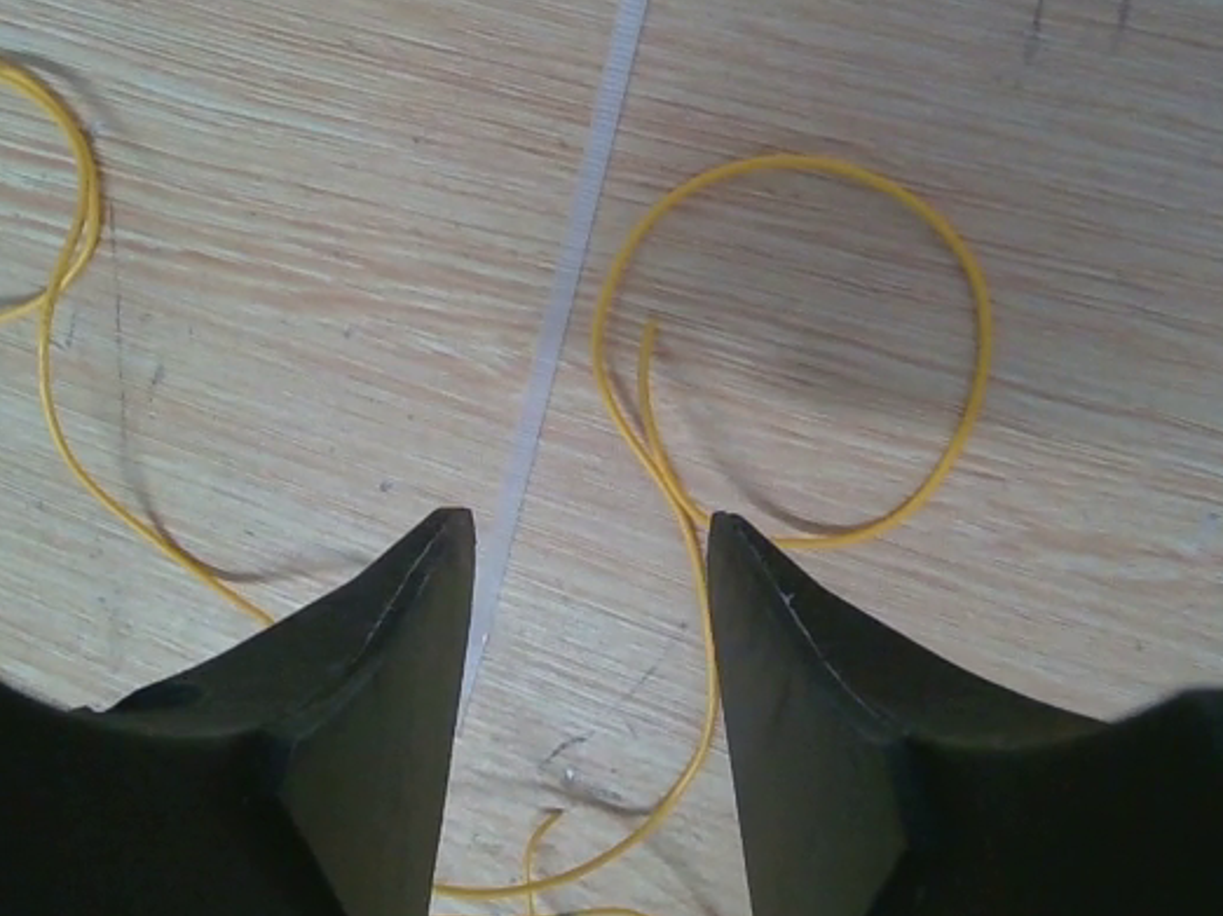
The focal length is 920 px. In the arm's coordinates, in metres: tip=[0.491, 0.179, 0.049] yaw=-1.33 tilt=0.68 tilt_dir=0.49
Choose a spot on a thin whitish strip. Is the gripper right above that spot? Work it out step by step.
Thin whitish strip: at (547, 368)
Where the gripper would land: (622, 476)
Error right in the image ≈ -0.015 m
Error up in the image ≈ 0.021 m
Image right, in the arm's axes = (cos(yaw), sin(yaw)) = (cos(-1.33), sin(-1.33)) = (0.238, -0.971)
Image up, in the arm's axes = (-sin(yaw), cos(yaw)) = (0.971, 0.238)
Move = error right × image right + error up × image up = -0.015 × (0.238, -0.971) + 0.021 × (0.971, 0.238) = (0.017, 0.020) m
Goal = tip + move = (0.491, 0.179) + (0.017, 0.020) = (0.508, 0.199) m
Distance to move = √(0.017² + 0.020²) = 0.026 m
Lined up (within 0.02 m)? 0.026 ≥ 0.02, so no
